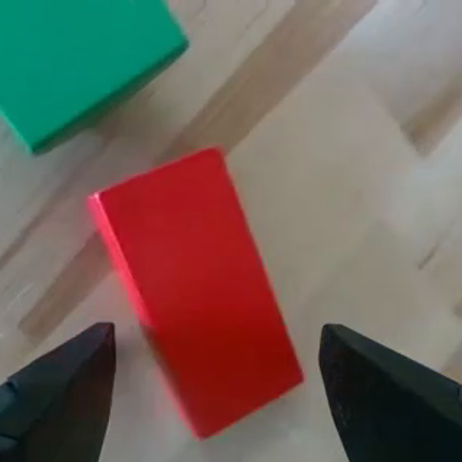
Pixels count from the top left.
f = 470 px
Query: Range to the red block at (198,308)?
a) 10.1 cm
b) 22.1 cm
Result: a)
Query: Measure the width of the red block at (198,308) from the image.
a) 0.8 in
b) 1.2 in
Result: b)
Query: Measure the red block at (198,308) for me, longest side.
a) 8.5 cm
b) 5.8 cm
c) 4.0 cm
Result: b)
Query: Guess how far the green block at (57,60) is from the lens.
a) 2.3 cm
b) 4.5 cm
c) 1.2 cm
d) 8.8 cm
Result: d)
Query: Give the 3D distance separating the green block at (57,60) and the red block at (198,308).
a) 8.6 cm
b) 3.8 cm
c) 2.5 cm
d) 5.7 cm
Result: d)
